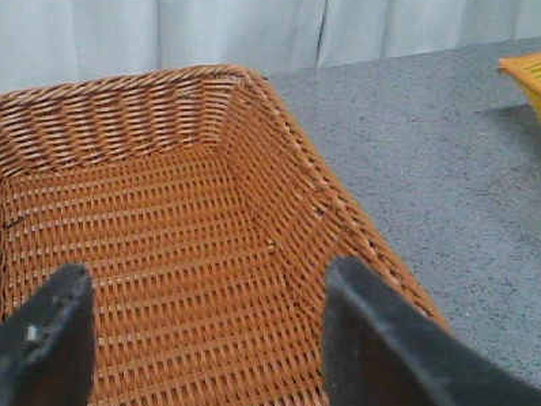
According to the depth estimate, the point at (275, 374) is 37 centimeters from the camera.
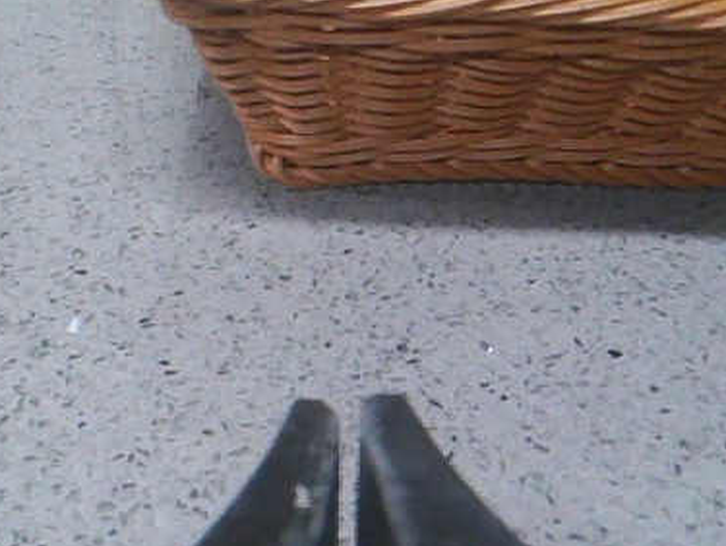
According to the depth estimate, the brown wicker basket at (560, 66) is 20 centimeters from the camera.
